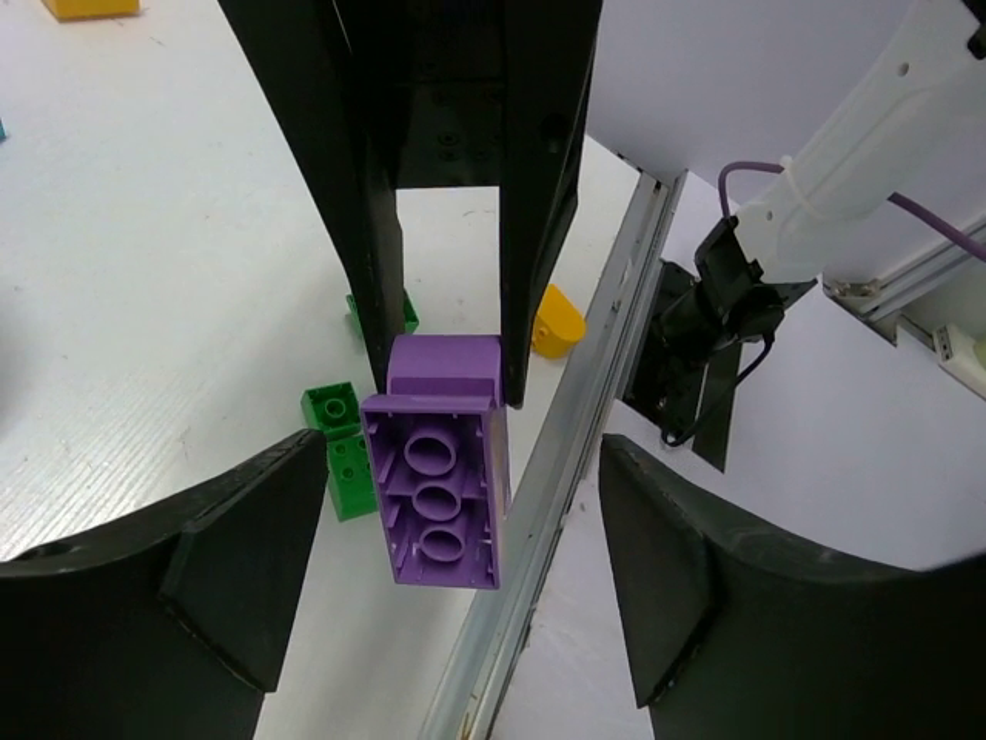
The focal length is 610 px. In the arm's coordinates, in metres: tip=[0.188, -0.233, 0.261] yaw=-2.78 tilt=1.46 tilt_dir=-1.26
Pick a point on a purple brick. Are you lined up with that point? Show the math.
Purple brick: at (436, 430)
Going straight down, the gripper lands at: (457, 446)
Offset right in the picture ~ -0.007 m
Offset up in the picture ~ 0.002 m
Picture right, in the arm's axes = (cos(yaw), sin(yaw)) = (cos(-2.78), sin(-2.78)) = (-0.935, -0.354)
Picture up, in the arm's axes = (-sin(yaw), cos(yaw)) = (0.354, -0.935)
Move = offset right * picture right + offset up * picture up = -0.007 * (-0.935, -0.354) + 0.002 * (0.354, -0.935) = (0.007, 0.001) m
New position = tip + move = (0.188, -0.233) + (0.007, 0.001) = (0.195, -0.232) m
Distance to move = sqrt(0.007**2 + 0.001**2) = 0.007 m
Lined up (within 0.02 m)? 0.007 < 0.02, so yes
